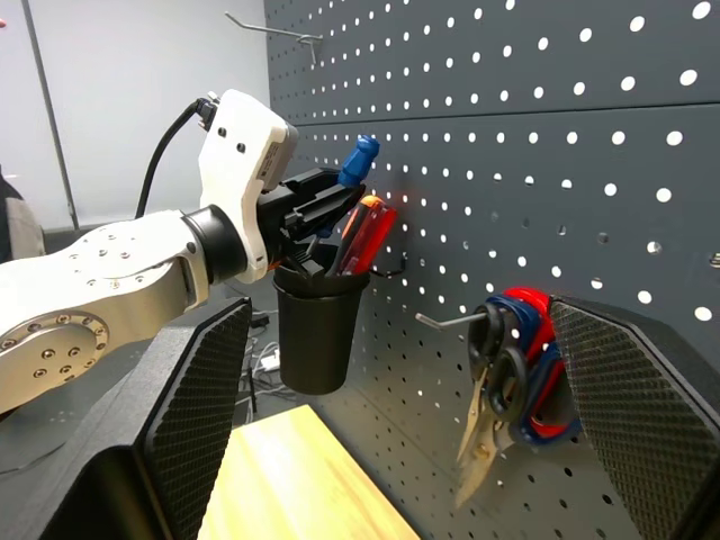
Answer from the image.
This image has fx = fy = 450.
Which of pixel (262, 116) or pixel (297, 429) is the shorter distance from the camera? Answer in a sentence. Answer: Between pixel (262, 116) and pixel (297, 429), the one closer to the camera is pixel (262, 116).
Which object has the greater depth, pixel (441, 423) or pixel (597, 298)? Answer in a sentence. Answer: Comparing pixel (441, 423) with pixel (597, 298), the object at greater depth is pixel (441, 423).
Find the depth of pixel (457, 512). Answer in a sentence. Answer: Judging by eye, pixel (457, 512) is 370mm from the camera.
